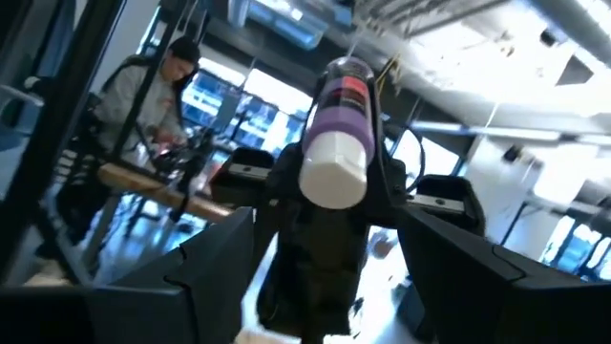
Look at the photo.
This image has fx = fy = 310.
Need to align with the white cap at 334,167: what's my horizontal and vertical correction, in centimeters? 0.2 centimeters right and 1.1 centimeters up
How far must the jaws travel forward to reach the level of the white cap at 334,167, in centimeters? About 2.4 centimeters
